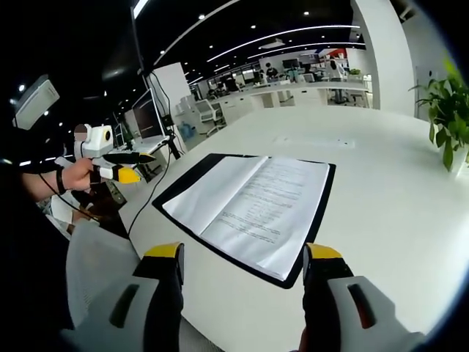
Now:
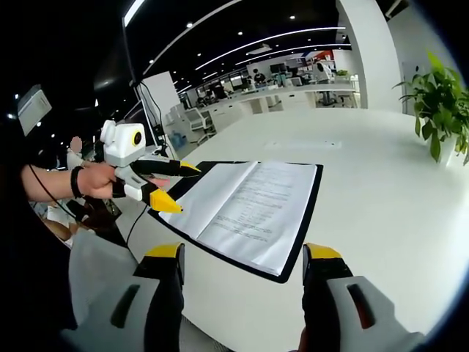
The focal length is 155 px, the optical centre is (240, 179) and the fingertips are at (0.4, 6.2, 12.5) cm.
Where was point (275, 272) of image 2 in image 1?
[280, 277]
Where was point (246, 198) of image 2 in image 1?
[254, 195]
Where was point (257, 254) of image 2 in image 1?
[263, 256]
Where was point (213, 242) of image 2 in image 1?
[217, 240]
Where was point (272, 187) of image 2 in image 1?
[283, 184]
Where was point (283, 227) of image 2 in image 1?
[293, 228]
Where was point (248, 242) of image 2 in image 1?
[253, 242]
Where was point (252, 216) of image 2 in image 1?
[260, 215]
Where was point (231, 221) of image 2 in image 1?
[237, 219]
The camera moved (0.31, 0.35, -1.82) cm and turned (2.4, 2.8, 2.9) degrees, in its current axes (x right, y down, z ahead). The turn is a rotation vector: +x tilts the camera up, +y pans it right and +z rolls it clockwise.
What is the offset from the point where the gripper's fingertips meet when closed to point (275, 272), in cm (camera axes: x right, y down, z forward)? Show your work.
Match in image 1: (280, 277)
Lens distortion: too large to triangulate
Depth by eye ≈ 19.9 cm
Right of the camera ≈ 5.2 cm
Down from the camera ≈ 14.0 cm
Offset = (right, down, depth) − fingertips = (5.2, 14.0, 19.9) − (0.4, 6.2, 12.5) = (4.8, 7.8, 7.4) cm
Would closing now pinch that exact spot? no
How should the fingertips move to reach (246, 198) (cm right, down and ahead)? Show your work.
Match in image 1: (254, 195)
Lens distortion: small
Without the rotation = (254, 195) rotated by (-2.4, -2.8, -2.9) degrees = (247, 201)
Disparity in y = 201 − 198 = 3 px, too small to triangulate
Depth by eye ≈ 35.5 cm
Right of the camera = (x − centre x) × depth ÷ focal length = (246 − 240) × 35.5 ÷ 155 = 1.4 cm
Down from the camera = (y − centre y) × depth ÷ focal length = (198 − 179) × 35.5 ÷ 155 = 4.4 cm
Offset = (right, down, depth) − fingertips = (1.4, 4.4, 35.5) − (0.4, 6.2, 12.5) = (1.0, -1.8, 23.0) cm
Would closing now pinch that exact spot? no
